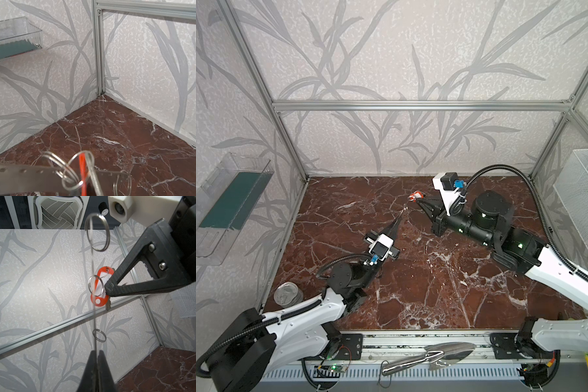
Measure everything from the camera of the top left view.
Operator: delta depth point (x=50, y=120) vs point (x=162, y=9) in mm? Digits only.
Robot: 278
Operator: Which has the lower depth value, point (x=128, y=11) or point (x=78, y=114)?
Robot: point (x=128, y=11)
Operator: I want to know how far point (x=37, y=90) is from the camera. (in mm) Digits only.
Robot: 731
